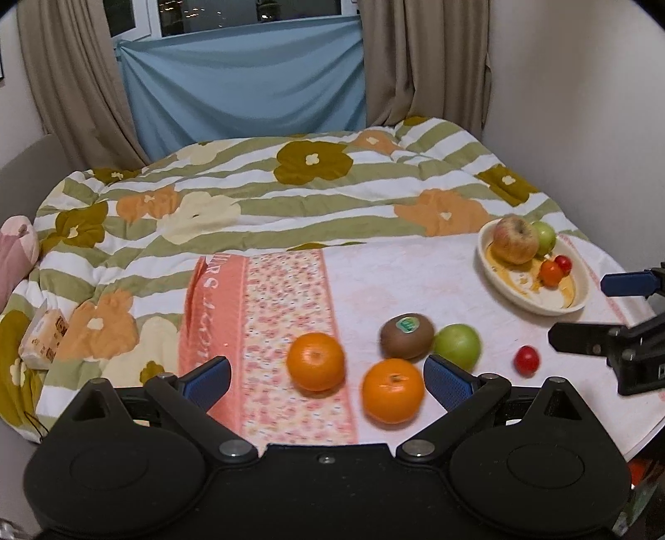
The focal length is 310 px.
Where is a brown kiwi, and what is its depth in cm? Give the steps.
Location: (407, 335)
Edge pixels: (379, 336), (434, 336)
Apparent size = 434 - 379 = 55 px
Actual size ~ 5.8 cm
Depth = focal length * actual size / apparent size = 310 * 5.8 / 55 = 32.7 cm
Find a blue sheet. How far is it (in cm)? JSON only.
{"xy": [245, 87], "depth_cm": 121.3}
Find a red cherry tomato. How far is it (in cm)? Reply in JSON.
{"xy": [527, 360], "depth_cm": 28.6}
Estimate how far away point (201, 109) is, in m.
1.23
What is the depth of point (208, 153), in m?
1.10
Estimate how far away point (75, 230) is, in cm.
74.8
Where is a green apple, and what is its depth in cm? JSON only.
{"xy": [457, 346], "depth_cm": 28.4}
